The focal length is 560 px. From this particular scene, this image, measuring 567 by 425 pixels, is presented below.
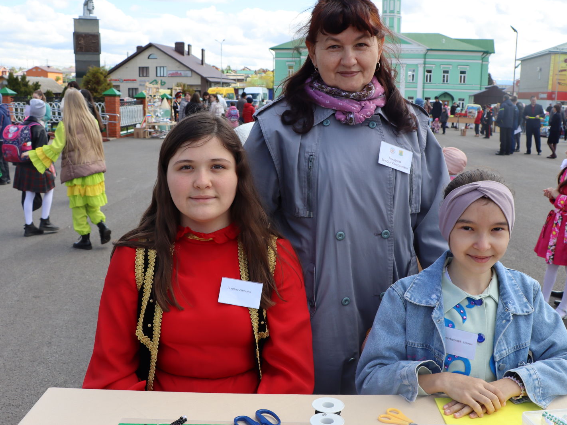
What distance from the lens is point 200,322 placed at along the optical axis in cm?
200

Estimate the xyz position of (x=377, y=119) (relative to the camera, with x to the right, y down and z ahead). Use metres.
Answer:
(0.39, -0.39, 2.33)

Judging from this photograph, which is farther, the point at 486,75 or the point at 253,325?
the point at 486,75

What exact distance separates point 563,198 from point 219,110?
1621 cm

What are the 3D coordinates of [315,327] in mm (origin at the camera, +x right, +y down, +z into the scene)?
(132, 468, 2276)

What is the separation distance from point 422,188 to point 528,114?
2110 cm

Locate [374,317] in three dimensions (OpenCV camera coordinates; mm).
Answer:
(362, 417, 2206)

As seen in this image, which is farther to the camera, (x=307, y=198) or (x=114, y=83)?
(x=114, y=83)

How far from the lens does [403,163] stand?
2274 mm

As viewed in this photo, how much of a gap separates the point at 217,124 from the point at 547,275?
12.7 ft

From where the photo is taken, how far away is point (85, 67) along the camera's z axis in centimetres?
2655

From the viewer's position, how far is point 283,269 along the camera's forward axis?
2.16 meters

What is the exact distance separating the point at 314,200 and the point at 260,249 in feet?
1.01

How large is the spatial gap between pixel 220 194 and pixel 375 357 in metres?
0.80

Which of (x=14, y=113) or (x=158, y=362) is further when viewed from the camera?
(x=14, y=113)

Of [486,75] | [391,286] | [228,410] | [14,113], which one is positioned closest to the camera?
[228,410]

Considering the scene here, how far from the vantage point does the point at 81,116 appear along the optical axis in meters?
6.70

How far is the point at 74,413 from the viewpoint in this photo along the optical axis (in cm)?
167

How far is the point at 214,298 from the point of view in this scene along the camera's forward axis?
203 centimetres

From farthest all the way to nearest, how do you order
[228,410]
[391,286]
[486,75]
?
[486,75] > [391,286] > [228,410]

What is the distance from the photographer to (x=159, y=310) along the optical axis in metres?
2.01

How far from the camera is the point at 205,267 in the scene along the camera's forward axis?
2.08 m

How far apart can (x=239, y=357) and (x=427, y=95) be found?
213ft
